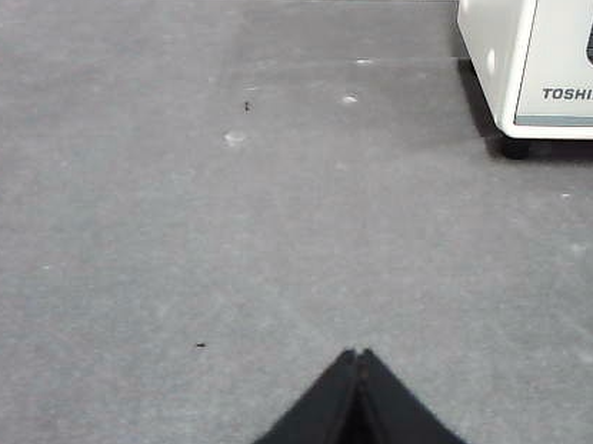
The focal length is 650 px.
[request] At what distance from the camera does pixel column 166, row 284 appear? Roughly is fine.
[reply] Around 31 centimeters.
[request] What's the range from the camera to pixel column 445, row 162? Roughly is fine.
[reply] Around 41 centimeters.
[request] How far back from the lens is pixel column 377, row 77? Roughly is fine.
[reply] Around 52 centimeters.
